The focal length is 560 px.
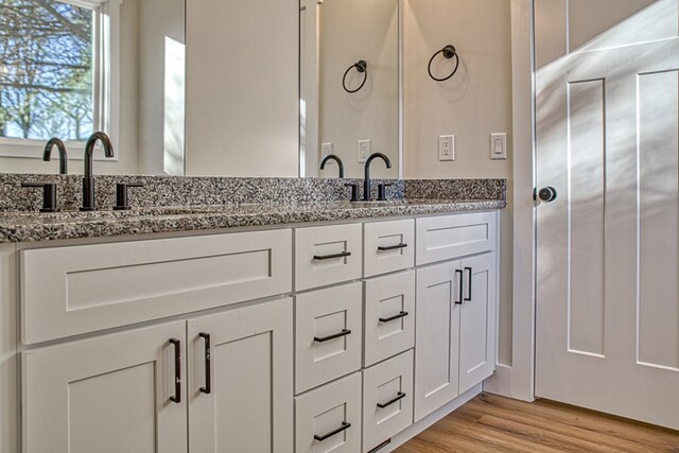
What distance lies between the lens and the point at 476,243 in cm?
236

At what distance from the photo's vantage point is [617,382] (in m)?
2.27

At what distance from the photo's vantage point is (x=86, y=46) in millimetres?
1698

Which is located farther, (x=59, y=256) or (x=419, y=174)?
(x=419, y=174)

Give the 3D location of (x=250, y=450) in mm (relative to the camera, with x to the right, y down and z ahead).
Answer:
(-224, 567, 1410)

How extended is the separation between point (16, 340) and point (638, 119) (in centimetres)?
220

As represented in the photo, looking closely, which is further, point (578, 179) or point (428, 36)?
point (428, 36)

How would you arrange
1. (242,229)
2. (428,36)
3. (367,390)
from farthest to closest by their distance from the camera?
(428,36) → (367,390) → (242,229)

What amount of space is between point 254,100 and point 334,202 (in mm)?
559

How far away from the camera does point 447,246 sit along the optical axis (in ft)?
7.15

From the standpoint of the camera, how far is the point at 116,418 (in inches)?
44.4

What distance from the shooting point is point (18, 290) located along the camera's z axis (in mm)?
982

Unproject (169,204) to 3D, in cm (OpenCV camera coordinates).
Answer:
(-57, -7, 185)

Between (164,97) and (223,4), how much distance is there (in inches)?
19.4

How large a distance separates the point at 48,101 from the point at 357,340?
115 centimetres

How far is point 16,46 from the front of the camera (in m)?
1.55

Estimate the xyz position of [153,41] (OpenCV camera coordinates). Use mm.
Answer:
(-619, -614, 1852)

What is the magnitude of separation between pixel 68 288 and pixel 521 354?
79.1 inches

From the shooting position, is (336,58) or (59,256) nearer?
(59,256)

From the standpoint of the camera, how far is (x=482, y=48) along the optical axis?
2.57 meters

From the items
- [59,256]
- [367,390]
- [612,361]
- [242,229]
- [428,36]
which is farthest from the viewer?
[428,36]

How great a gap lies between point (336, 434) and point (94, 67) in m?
1.34

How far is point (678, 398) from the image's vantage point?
213 cm
